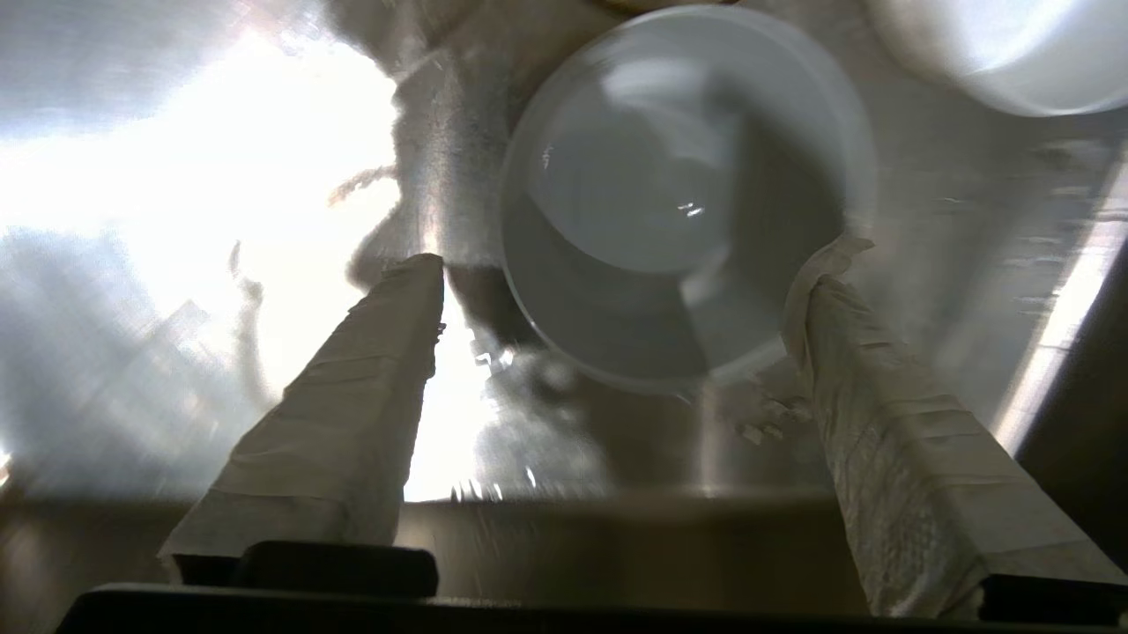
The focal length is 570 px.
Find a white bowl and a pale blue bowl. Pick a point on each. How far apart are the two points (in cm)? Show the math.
White bowl: pixel (1013, 44), depth ≈ 22.8 cm
Pale blue bowl: pixel (679, 194), depth ≈ 23.2 cm
Offset in the image plane ≈ 14.8 cm
Depth offset = 23.2 − 22.8 = 0.4 cm
Total distance = √(offset in the image plane² + depth offset²) = √(14.8² + 0.4²) = 14.8 cm
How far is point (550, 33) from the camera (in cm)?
20.3
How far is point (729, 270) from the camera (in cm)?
24.6
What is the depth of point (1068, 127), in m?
0.24
